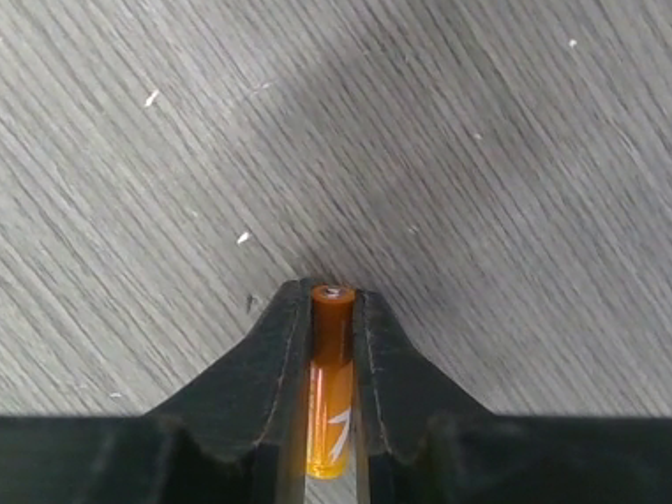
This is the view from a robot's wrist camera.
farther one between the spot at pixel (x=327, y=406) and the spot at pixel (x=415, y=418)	spot at pixel (x=327, y=406)
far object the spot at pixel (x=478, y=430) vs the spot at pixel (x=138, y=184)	spot at pixel (x=138, y=184)
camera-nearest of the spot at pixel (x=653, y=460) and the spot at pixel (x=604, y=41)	spot at pixel (x=653, y=460)
